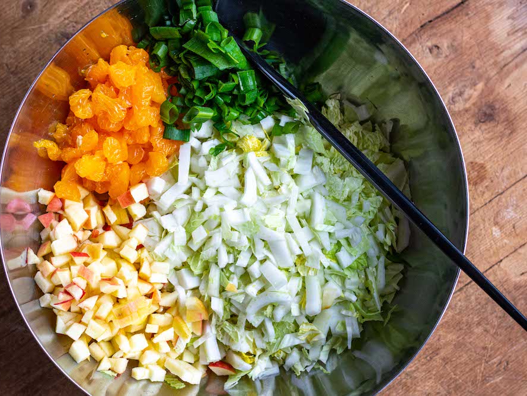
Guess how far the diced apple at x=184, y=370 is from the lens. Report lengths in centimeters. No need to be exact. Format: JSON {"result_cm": 38}
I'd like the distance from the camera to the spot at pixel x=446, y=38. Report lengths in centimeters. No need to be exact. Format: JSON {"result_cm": 42}
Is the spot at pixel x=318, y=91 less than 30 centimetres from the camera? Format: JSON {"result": false}
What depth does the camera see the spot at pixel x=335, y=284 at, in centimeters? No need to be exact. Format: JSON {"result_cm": 39}
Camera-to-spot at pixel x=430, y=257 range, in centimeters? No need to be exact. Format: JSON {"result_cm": 38}
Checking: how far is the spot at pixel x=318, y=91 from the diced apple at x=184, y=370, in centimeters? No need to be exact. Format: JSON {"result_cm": 21}
